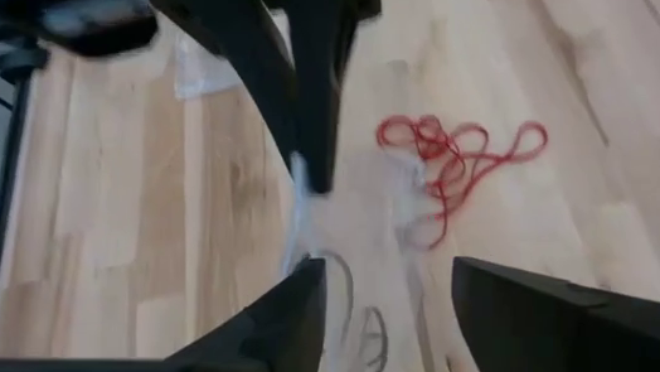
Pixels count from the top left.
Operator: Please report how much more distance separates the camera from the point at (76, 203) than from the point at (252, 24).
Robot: About 27 cm.
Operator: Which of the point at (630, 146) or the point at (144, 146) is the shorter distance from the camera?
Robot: The point at (630, 146).
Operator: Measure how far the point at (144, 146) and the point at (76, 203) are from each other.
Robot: About 8 cm.
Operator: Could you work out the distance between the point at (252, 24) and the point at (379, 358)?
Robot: About 24 cm.
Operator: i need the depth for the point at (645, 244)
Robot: About 28 cm.
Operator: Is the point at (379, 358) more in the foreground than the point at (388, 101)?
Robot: Yep.
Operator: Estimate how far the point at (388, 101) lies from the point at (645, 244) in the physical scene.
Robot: About 23 cm.
